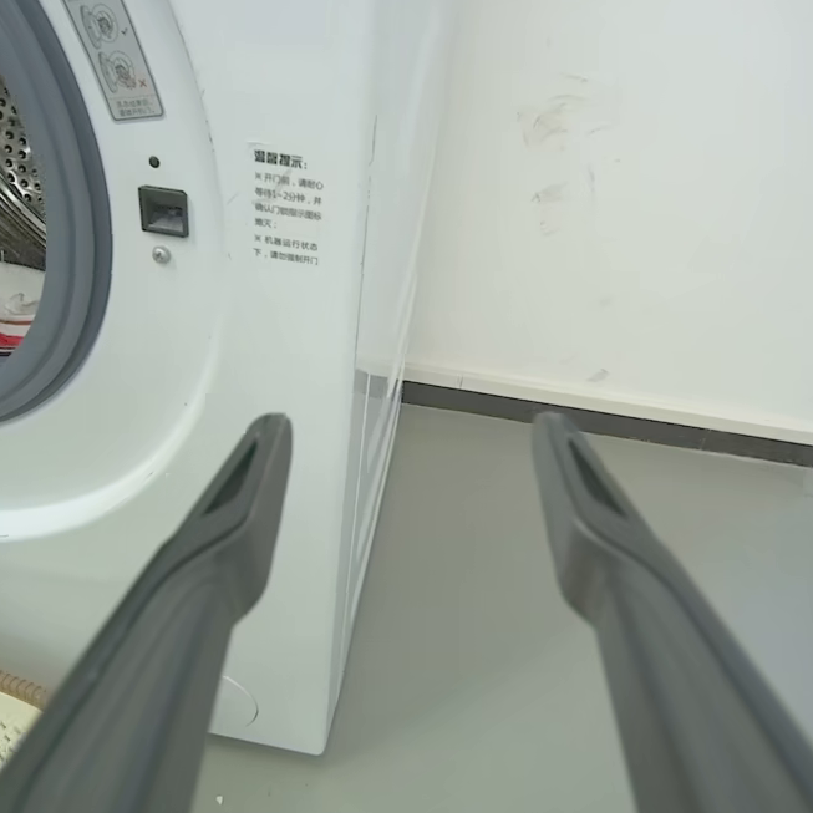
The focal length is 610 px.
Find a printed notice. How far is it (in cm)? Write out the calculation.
Location: (290, 193)
Opposite edges: (287, 152), (289, 262)
Size in pixels = sqrt((289 - 287)**2 + (262 - 152)**2) = 110 px
Physical size ~ 4.7 cm
Distance = focal length * physical size / size in pixels = 610 * 4.7 / 110 = 26.1 cm
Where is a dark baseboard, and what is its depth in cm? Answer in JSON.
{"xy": [430, 395], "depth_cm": 102.7}
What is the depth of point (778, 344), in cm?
88.1
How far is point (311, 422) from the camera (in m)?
0.327
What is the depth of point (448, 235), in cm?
87.3
